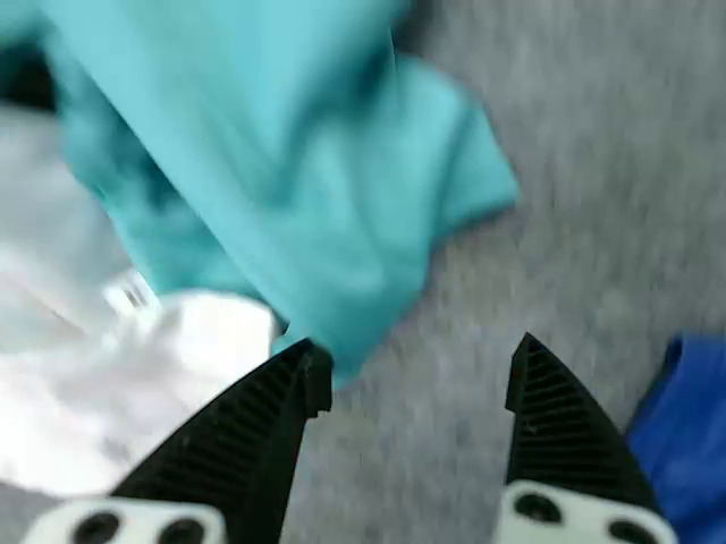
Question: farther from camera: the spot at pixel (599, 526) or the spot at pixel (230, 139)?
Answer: spot at pixel (230, 139)

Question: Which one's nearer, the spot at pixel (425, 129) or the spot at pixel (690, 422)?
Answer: spot at pixel (425, 129)

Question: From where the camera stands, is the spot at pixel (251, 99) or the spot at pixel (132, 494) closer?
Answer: spot at pixel (132, 494)

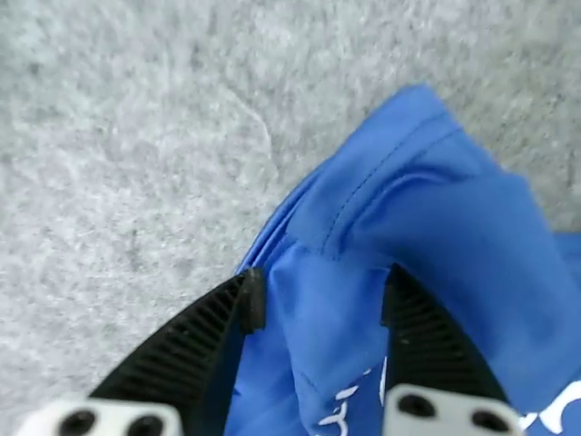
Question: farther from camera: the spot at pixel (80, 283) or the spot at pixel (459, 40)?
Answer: spot at pixel (80, 283)

